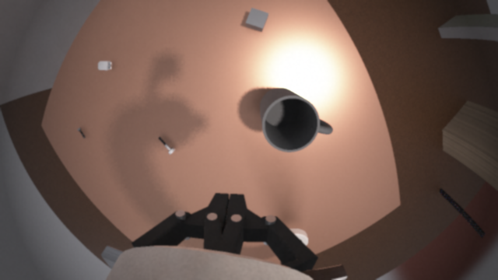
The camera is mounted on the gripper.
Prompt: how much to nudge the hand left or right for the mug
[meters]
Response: right: 0.078m

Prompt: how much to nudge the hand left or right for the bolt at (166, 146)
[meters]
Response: left: 0.143m

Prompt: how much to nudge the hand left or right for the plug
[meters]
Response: left: 0.274m

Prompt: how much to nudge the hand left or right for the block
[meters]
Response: right: 0.021m

